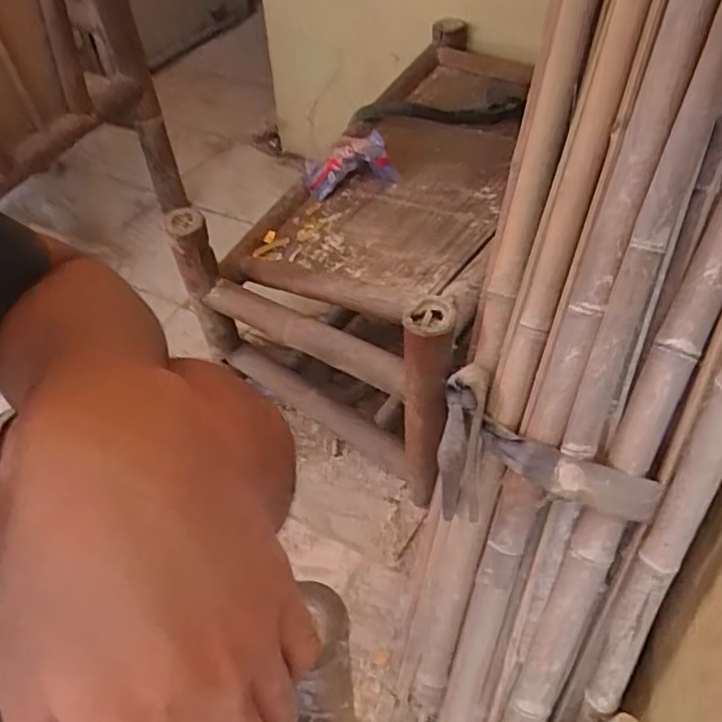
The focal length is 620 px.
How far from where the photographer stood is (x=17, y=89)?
1.14 m

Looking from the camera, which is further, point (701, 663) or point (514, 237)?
point (514, 237)

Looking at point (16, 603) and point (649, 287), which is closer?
point (16, 603)

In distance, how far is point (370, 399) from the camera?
1198mm

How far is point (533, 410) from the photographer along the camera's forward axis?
639 mm

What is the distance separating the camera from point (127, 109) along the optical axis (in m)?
1.44

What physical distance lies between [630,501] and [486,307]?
0.26 m

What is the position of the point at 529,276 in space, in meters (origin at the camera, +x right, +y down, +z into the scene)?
(0.184, -0.092, 0.675)

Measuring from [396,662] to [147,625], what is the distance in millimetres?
798

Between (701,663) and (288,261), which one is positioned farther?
(288,261)

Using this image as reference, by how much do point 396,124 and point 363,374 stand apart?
1.578 ft

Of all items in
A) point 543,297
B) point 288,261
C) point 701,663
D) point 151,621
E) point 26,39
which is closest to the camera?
point 151,621

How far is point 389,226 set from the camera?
93.9 centimetres

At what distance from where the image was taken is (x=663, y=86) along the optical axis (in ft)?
1.74

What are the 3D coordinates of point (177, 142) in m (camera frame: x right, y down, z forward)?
(-0.549, -0.655, 1.851)

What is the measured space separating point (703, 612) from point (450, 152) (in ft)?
2.33

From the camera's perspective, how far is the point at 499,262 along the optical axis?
713 mm

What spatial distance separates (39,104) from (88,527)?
50.10 inches

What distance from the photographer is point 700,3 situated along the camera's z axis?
496mm

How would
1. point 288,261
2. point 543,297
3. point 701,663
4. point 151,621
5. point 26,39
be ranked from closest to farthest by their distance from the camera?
point 151,621 < point 701,663 < point 543,297 < point 288,261 < point 26,39

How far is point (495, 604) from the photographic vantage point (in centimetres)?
70.0

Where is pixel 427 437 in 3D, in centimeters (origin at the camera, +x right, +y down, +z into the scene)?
(9.0, 10.3, 83.9)

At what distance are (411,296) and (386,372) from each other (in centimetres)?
10.6
